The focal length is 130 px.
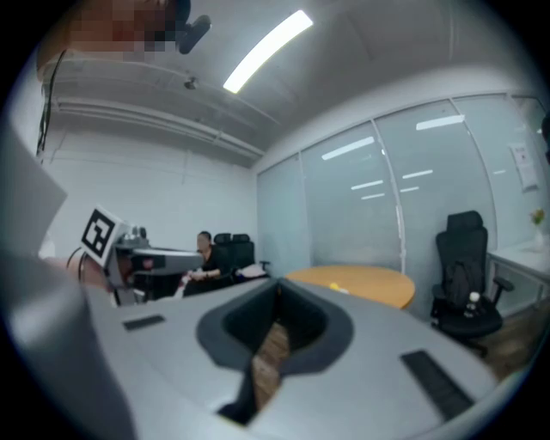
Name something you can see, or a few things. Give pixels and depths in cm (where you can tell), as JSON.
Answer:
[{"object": "table", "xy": [362, 278], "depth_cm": 81.7}, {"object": "cob", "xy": [333, 286]}]

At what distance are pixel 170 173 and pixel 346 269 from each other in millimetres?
2702

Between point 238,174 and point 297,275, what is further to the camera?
point 238,174

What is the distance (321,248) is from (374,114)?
1.746 m

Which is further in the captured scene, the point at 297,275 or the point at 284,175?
the point at 284,175

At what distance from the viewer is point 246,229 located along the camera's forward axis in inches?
94.32

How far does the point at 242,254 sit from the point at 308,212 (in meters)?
1.325

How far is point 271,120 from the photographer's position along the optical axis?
7.863 ft

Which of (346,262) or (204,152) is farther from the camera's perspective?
(204,152)

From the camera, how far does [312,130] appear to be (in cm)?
168.7

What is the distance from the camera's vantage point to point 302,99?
1.810 meters

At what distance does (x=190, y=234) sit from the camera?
5.762 ft

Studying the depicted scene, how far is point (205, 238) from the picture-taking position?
1.419 m

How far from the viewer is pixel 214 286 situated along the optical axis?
1279 millimetres

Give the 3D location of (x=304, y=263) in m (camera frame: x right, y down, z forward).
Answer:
(0.385, 0.629, 1.697)

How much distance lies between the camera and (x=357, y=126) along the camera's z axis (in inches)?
48.15

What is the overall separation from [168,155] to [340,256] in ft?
9.532

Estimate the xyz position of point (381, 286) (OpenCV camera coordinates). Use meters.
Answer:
(0.647, 0.428, 0.617)
